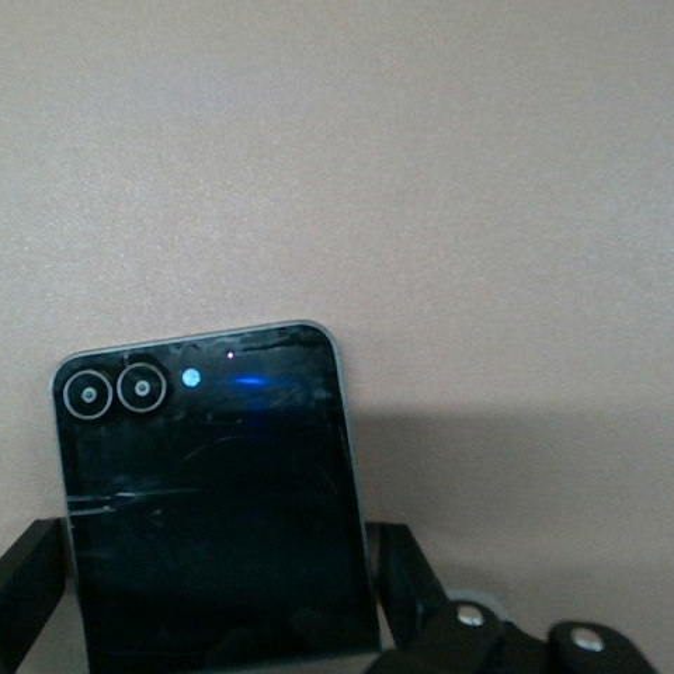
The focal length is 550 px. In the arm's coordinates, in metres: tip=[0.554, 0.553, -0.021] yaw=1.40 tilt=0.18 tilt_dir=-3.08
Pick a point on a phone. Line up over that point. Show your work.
Phone: pixel (219, 546)
Going straight down, the gripper lands at: (226, 536)
Offset right in the picture ≈ 0.003 m
Offset up in the picture ≈ 0.008 m
Picture right, in the arm's axes = (cos(yaw), sin(yaw)) = (cos(1.40), sin(1.40)) = (0.170, 0.985)
Picture up, in the arm's axes = (-sin(yaw), cos(yaw)) = (-0.985, 0.170)
Move = offset right × picture right + offset up × picture up = 0.003 × (0.170, 0.985) + 0.008 × (-0.985, 0.170) = (-0.007, 0.004) m
Target = tip + move = (0.554, 0.553) + (-0.007, 0.004) = (0.547, 0.557) m
Distance to move = √((-0.007)² + 0.004²) = 0.008 m
Lined up to begin with (within 0.02 m)? 0.008 < 0.02, so yes
